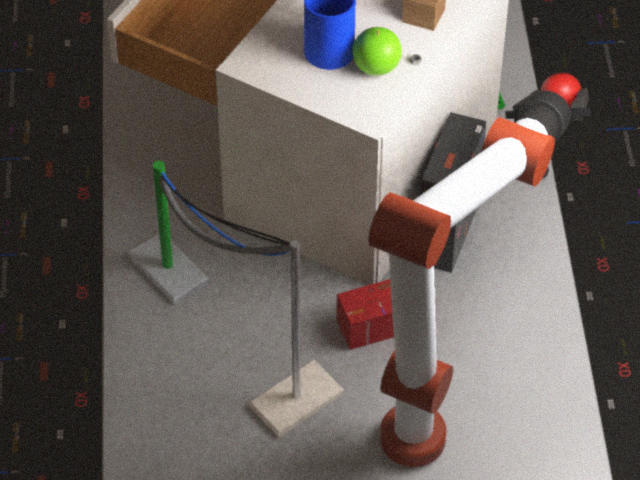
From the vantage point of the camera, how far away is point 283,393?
3.077 m

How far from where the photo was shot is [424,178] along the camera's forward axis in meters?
3.102

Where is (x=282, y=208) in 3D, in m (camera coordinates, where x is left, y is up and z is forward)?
(0.061, 0.051, 3.212)

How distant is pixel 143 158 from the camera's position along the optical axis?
3.409 m

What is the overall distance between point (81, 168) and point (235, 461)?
1.428 metres

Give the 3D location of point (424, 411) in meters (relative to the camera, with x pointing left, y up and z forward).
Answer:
(-0.154, -0.253, 2.932)

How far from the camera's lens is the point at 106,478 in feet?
9.825

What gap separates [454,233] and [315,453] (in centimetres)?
42.8

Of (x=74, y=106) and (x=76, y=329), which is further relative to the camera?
(x=74, y=106)

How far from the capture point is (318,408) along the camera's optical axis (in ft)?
10.061

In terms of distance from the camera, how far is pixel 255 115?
307.7 centimetres

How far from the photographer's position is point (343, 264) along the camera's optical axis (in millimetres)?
3230

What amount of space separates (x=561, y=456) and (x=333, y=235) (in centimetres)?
51.1

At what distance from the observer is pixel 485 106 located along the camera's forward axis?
337.0 cm

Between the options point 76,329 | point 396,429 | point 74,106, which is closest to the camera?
point 396,429

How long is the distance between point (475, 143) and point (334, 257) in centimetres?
29.9

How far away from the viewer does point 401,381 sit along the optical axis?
288.2cm

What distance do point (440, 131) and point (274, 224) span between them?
0.313m

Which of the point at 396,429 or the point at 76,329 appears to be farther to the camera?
the point at 76,329

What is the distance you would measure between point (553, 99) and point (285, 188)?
0.469 meters

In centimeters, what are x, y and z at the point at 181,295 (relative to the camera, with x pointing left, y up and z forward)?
(22.4, -9.0, 320.2)

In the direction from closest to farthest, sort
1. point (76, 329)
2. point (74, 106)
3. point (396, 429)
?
point (396, 429)
point (76, 329)
point (74, 106)
